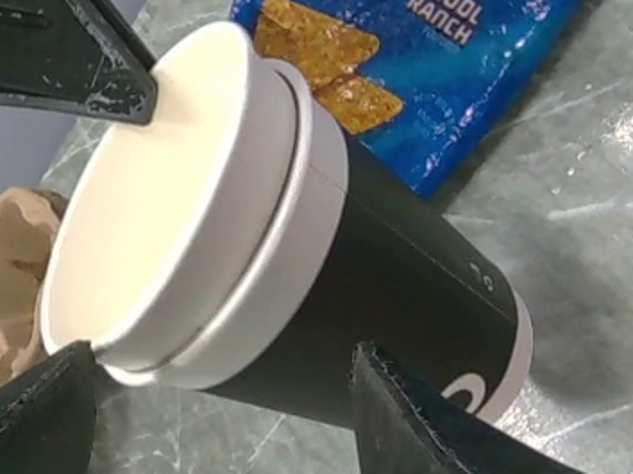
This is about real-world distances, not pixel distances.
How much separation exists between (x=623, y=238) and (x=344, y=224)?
15.8 centimetres

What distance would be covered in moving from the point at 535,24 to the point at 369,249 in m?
0.162

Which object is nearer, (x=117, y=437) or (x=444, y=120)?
(x=444, y=120)

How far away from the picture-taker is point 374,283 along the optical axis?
16.9 centimetres

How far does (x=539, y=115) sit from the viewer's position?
0.988 feet

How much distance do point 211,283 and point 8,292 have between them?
1.171 feet

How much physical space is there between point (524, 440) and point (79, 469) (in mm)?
209

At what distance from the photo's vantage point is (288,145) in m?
0.149

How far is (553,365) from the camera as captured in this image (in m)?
0.283

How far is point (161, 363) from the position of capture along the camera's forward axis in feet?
0.498

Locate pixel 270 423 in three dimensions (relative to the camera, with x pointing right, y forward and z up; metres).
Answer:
(-0.024, 0.366, -0.098)

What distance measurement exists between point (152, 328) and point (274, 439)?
0.238m

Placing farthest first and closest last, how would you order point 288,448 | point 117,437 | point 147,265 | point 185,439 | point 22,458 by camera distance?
point 117,437
point 185,439
point 288,448
point 147,265
point 22,458

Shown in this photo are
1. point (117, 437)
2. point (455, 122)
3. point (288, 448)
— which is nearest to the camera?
point (455, 122)

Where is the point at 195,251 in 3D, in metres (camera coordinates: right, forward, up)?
(-0.024, 0.135, -0.003)

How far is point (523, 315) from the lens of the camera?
0.729ft

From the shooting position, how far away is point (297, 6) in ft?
1.180

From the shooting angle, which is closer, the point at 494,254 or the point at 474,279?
the point at 474,279

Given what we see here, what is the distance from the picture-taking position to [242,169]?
0.454ft

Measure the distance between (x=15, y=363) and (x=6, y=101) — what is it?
0.263m

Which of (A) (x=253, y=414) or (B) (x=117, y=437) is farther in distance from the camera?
(B) (x=117, y=437)

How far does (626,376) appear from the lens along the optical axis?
26.7 cm

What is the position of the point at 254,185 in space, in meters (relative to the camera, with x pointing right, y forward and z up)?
(-0.012, 0.141, 0.010)
